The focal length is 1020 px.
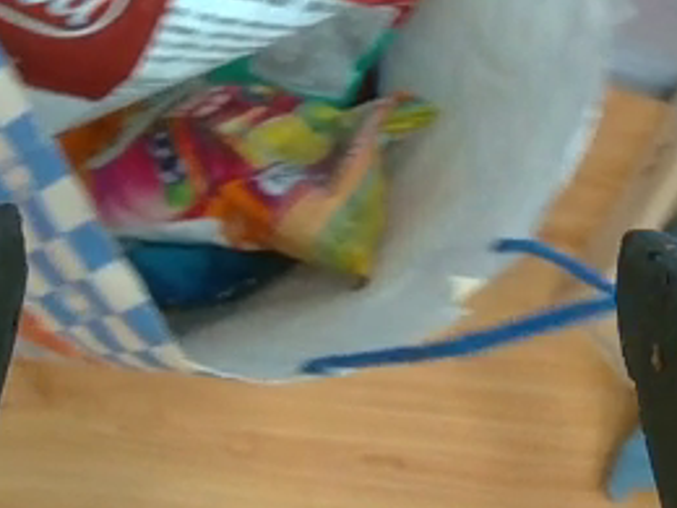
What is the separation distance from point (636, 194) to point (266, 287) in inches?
12.24

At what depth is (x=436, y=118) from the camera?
0.450 metres

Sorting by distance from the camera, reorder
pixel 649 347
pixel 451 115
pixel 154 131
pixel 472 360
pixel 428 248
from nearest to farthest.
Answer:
pixel 649 347, pixel 428 248, pixel 154 131, pixel 451 115, pixel 472 360

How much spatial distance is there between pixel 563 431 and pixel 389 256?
28.0cm

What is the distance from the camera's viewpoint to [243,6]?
0.309 m

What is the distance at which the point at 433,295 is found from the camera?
307 millimetres

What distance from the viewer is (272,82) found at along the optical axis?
47.0 cm

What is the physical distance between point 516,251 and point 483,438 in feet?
0.953

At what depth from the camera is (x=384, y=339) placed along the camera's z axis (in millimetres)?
300

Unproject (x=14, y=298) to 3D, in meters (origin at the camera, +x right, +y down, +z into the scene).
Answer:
(-0.047, 0.006, 0.147)

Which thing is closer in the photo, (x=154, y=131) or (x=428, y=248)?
(x=428, y=248)

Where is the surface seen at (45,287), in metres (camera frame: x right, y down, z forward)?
(-0.075, 0.008, 0.264)

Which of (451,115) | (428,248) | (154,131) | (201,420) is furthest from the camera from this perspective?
(201,420)

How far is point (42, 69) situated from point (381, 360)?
127 millimetres

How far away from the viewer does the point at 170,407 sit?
0.501m

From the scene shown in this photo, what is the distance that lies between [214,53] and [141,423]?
0.231 m

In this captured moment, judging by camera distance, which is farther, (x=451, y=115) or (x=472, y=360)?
(x=472, y=360)

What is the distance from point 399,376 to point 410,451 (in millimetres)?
39

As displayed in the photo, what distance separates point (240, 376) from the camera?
25.2 cm

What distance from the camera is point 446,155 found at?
423 mm

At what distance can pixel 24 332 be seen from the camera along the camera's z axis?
30.3 centimetres

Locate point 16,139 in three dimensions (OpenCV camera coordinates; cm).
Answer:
(-7.7, -2.8, 24.1)

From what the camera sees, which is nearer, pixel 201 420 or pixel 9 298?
pixel 9 298
